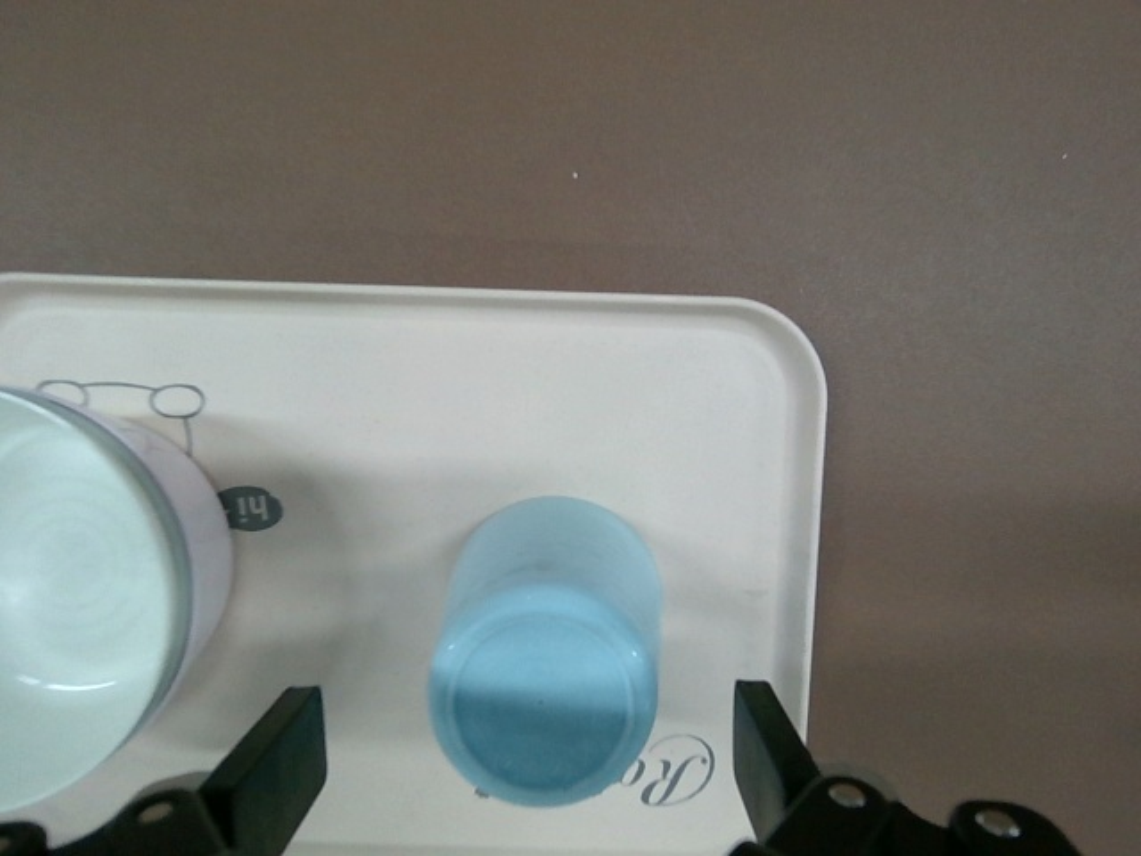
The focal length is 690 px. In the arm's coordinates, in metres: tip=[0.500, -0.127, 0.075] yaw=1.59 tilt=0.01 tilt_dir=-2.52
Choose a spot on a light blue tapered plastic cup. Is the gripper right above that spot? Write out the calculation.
Light blue tapered plastic cup: at (544, 651)
Where the gripper would land: (532, 697)
Error right in the picture ≈ 0.004 m
Error up in the picture ≈ 0.016 m
Picture right, in the arm's axes = (cos(yaw), sin(yaw)) = (cos(1.59), sin(1.59)) = (-0.019, 1.000)
Picture up, in the arm's axes = (-sin(yaw), cos(yaw)) = (-1.000, -0.019)
Move = error right × picture right + error up × picture up = 0.004 × (-0.019, 1.000) + 0.016 × (-1.000, -0.019) = (-0.016, 0.004) m
Target = tip + move = (0.500, -0.127) + (-0.016, 0.004) = (0.484, -0.123) m
Distance to move = √((-0.016)² + 0.004²) = 0.016 m
Lined up (within 0.02 m)? 0.016 < 0.02, so yes
